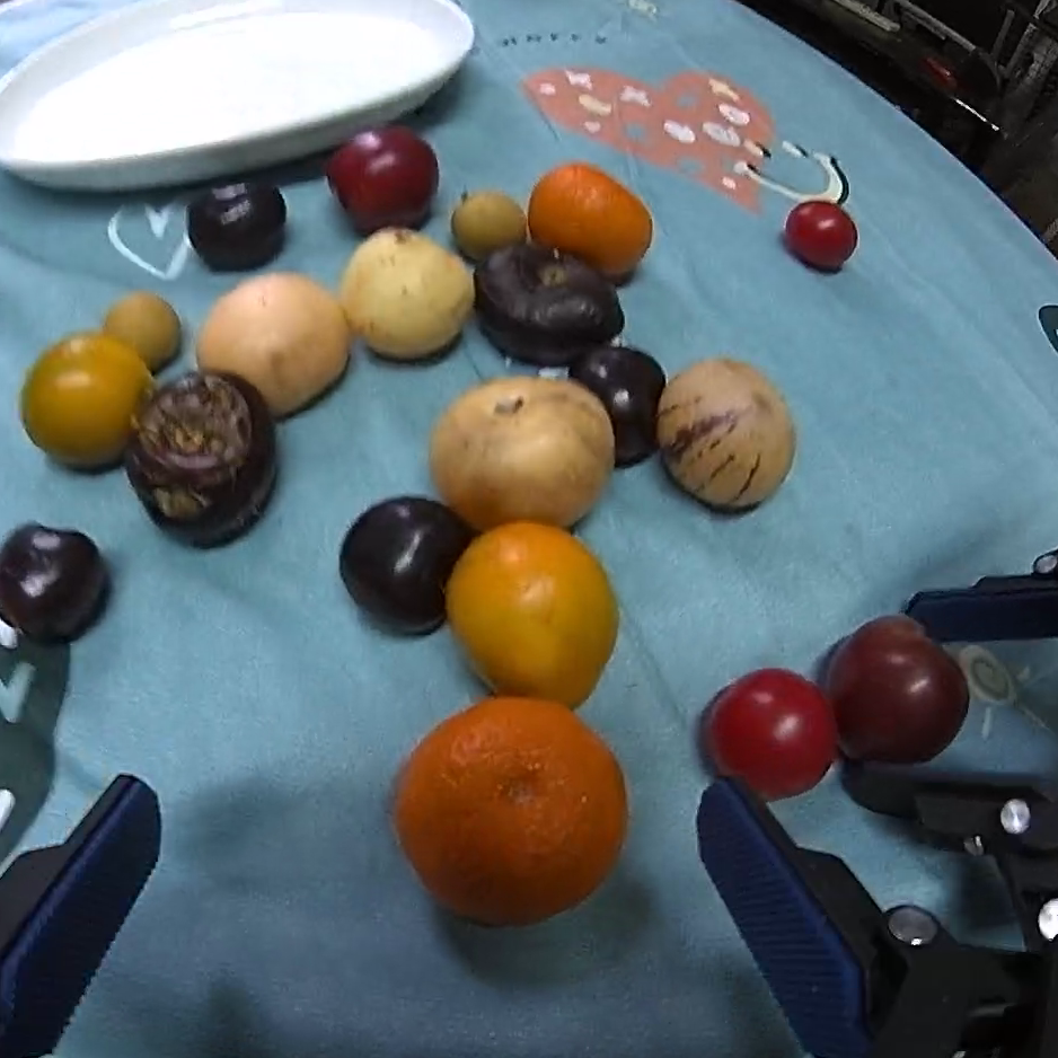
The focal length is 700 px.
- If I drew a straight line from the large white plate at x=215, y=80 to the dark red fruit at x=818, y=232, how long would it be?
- 0.307 meters
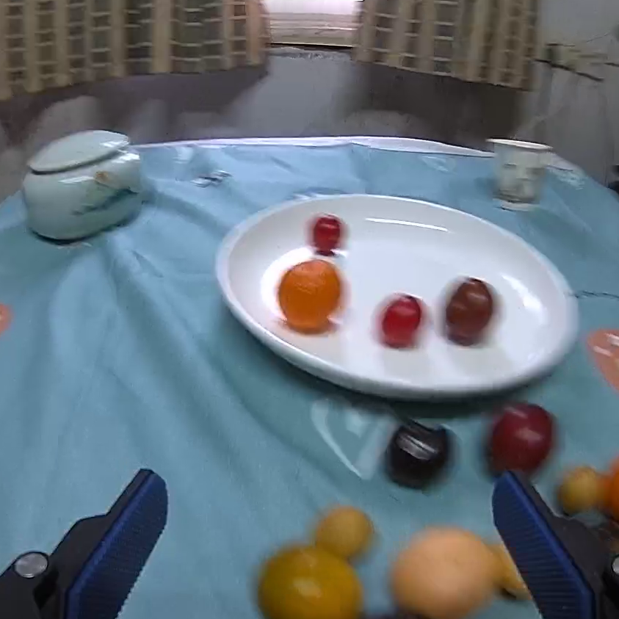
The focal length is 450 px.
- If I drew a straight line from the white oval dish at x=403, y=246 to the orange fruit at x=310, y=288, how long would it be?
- 0.151 meters
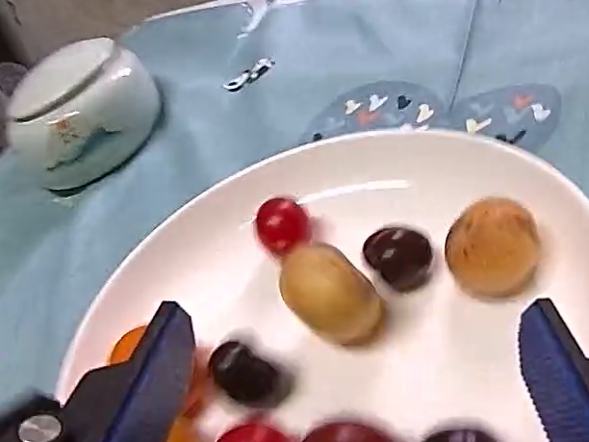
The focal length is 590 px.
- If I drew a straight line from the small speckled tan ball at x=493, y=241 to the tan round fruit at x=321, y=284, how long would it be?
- 0.073 meters
